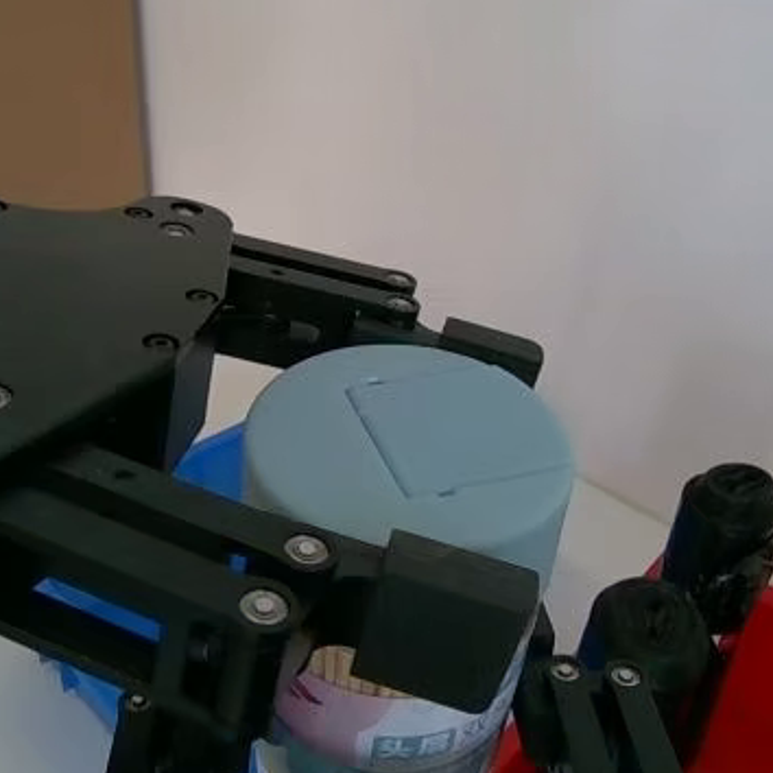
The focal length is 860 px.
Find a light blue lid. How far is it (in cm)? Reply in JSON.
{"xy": [367, 439], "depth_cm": 11.6}
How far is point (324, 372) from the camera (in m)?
0.129
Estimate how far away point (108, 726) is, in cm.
40.0
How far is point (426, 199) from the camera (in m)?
0.617
